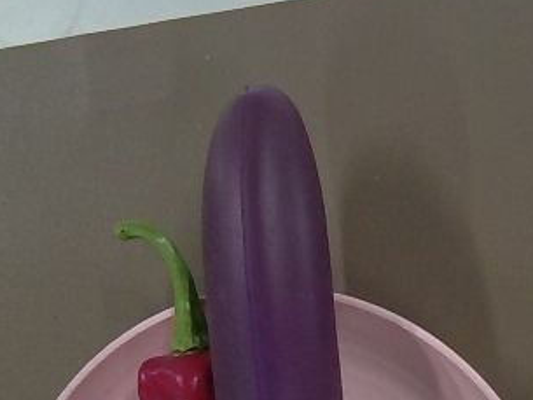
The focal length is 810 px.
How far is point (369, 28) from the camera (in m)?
0.321
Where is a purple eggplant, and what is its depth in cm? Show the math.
Pixel: (268, 268)
Opposite edges: (216, 392), (340, 380)
Apparent size = √((340 − 216)² + (392 − 380)²) = 125 px
Real size ≈ 3.9 cm
Distance = focal length × real size / apparent size = 810 × 3.9 / 125 = 25.3 cm
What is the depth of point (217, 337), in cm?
25.2
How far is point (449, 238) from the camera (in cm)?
30.9
